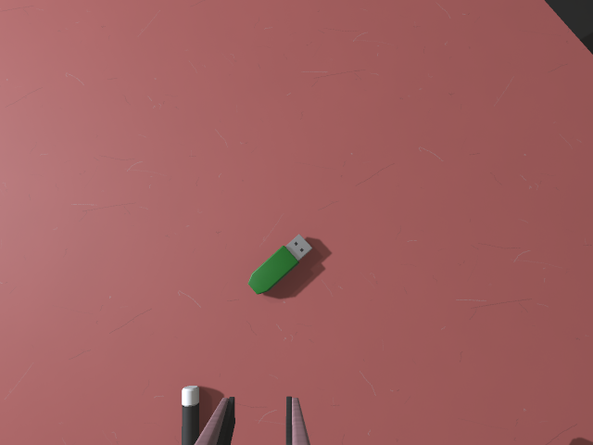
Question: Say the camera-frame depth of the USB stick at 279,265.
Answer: It's roughly 8.4 inches from the lens.

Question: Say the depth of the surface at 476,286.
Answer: It's roughly 8.5 inches from the lens.

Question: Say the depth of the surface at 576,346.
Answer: It's roughly 8.1 inches from the lens.

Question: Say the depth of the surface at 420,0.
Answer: It's roughly 10.0 inches from the lens.

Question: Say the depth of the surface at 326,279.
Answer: It's roughly 8.7 inches from the lens.

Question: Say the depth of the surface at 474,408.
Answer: It's roughly 8.0 inches from the lens.

